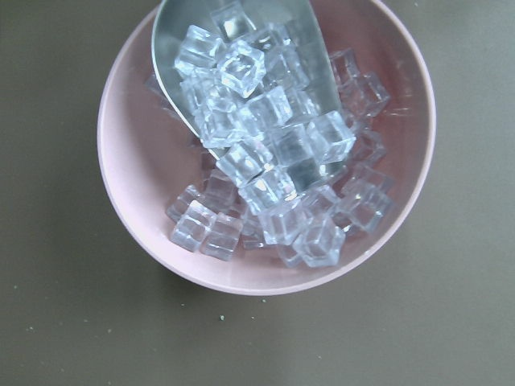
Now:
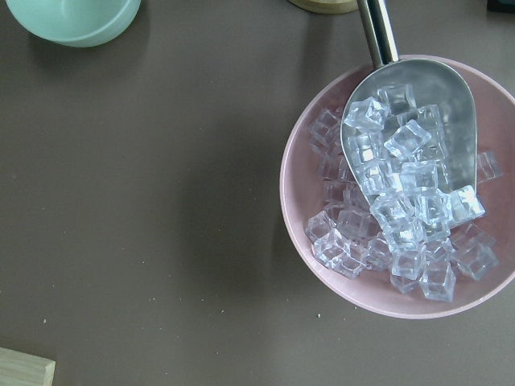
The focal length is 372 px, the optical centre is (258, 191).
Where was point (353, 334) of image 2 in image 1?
[267, 334]
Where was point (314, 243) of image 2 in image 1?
[177, 223]
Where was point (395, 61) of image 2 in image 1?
out of view
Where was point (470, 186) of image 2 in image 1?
[335, 113]
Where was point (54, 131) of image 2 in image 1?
out of view
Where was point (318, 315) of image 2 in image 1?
[221, 317]
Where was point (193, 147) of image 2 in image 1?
[56, 144]
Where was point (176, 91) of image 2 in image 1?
[32, 85]
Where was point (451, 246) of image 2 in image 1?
[335, 196]
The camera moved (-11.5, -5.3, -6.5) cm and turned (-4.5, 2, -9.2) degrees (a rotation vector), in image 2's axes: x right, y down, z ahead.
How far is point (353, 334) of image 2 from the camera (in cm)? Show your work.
Match in image 1: (267, 334)
Lens distortion: small
Corrected for the turn = (267, 334) rotated by (4.5, -2, 9.2) degrees = (234, 300)
Disparity in x = 234 − 353 = -119 px
Pixels from centre = 234 − 258 = -24 px
Depth = (focal length × move right − pixels from centre × move ahead) / disparity = (372 × (-11.5) − (-24) × (-6.5)) / (-119) = (-4278 − 156) / (-119) = -4434 / (-119) = 37.3 cm
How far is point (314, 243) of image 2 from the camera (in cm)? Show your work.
Match in image 1: (177, 223)
Lens distortion: small
Corrected for the turn = (177, 223) rotated by (4.5, -2, 9.2) degrees = (162, 180)
Disparity in x = 162 − 314 = -152 px
Pixels from centre = 162 − 258 = -96 px
Depth = (focal length × move right − pixels from centre × move ahead) / disparity = (372 × (-11.5) − (-96) × (-6.5)) / (-152) = (-4278 − 624) / (-152) = -4902 / (-152) = 32.2 cm
